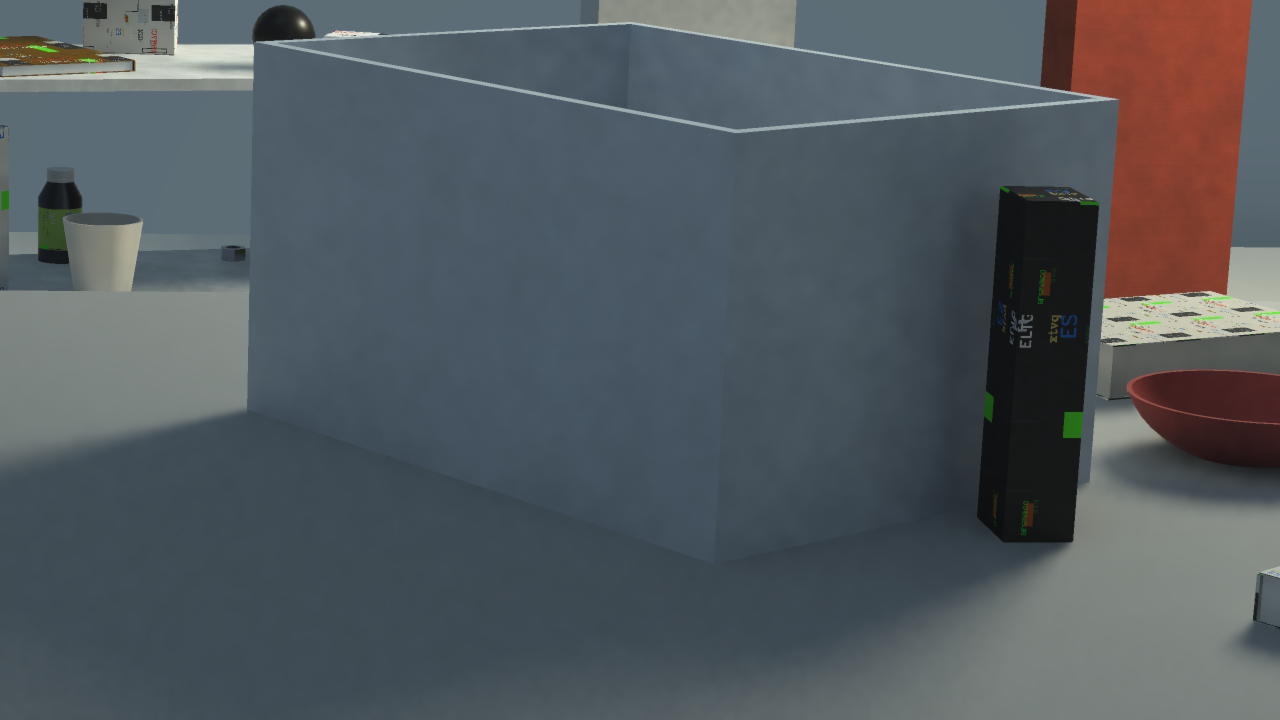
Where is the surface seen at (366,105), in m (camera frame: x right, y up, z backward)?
(-0.153, 0.142, -1.740)

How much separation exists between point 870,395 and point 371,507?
27.1 centimetres

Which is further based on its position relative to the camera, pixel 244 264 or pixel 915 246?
pixel 244 264

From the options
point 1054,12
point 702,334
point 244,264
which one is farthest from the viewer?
point 1054,12

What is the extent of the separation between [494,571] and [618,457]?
111mm

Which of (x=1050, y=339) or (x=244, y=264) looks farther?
(x=244, y=264)

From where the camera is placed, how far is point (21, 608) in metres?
1.45

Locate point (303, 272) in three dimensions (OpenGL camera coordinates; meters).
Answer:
(-0.195, 0.051, -1.801)

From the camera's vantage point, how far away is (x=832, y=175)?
158.0cm

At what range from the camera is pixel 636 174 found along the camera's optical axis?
1.58 metres

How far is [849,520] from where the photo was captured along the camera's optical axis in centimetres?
163.9

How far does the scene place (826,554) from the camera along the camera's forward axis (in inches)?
63.03

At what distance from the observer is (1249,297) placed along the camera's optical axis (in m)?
6.14

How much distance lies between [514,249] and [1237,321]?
62.7 cm

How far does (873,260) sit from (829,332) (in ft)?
0.15

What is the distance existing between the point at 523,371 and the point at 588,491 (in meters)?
0.08

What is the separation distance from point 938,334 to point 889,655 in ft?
0.90

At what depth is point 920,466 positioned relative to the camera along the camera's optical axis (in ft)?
5.48

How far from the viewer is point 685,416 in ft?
5.17

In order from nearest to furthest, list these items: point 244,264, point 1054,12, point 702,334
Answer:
point 702,334, point 244,264, point 1054,12

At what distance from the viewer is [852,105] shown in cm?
186.6

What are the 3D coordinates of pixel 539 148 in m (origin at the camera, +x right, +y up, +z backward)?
(-0.053, 0.111, -1.636)
